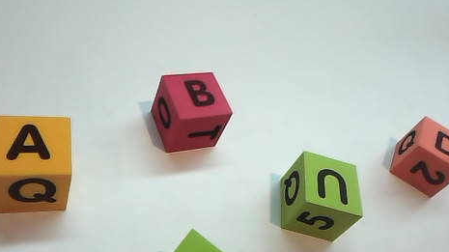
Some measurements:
Suppose a light puff of air blows the cube @ (x=321, y=196) slightly toward the camera's left. Do the cube @ (x=321, y=196) and the block @ (x=31, y=147) end up further apart or closer together?
Closer together
In image terms, which way, left or right, should the gripper shift to go from the block @ (x=31, y=147) over to the cube @ (x=321, y=196)?
Right
